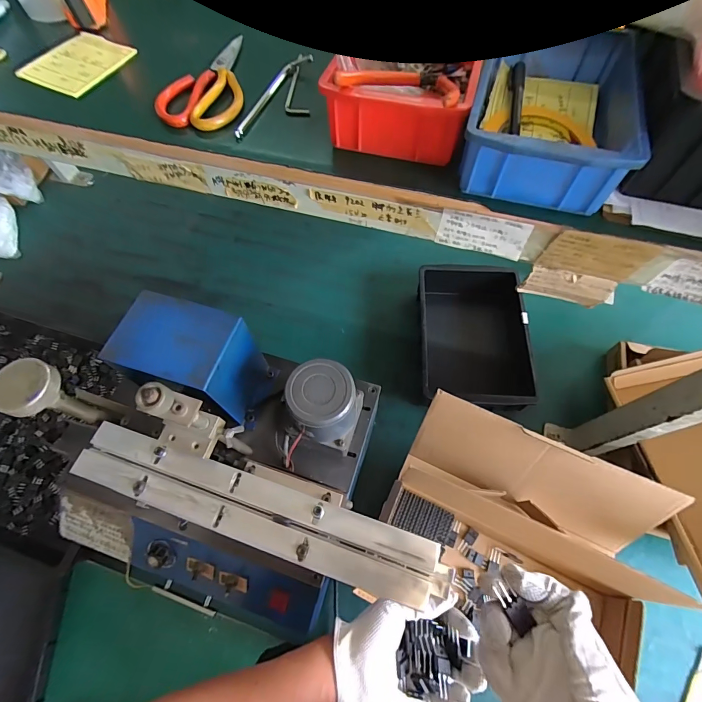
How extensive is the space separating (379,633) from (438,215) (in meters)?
0.410

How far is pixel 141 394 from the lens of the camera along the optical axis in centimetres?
28.4

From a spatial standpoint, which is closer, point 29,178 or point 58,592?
point 29,178

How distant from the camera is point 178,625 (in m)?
1.137

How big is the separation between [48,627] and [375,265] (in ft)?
4.798

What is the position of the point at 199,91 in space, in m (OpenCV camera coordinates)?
(-0.170, -0.290, 0.411)

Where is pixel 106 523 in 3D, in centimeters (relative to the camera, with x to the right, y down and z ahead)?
(-32.3, 22.8, 48.5)

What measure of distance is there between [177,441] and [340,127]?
1.112ft

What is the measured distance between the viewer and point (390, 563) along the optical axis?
0.323 m

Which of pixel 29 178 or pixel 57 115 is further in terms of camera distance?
pixel 29 178

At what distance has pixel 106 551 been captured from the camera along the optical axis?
0.495 meters

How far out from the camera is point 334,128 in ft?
1.161

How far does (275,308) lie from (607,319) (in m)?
0.732

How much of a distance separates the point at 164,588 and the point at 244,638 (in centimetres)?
82.0

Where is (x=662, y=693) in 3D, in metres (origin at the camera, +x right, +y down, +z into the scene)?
(0.443, 0.488, 0.522)

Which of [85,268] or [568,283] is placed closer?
[568,283]

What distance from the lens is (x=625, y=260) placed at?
0.332 meters

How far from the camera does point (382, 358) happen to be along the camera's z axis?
0.749 metres

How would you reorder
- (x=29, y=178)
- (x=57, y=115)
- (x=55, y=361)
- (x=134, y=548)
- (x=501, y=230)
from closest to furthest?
(x=501, y=230), (x=134, y=548), (x=57, y=115), (x=55, y=361), (x=29, y=178)

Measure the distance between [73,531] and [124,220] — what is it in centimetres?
79.7

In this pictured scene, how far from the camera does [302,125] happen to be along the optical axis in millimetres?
396

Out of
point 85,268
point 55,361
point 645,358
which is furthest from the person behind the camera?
point 85,268

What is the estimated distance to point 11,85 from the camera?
501 mm
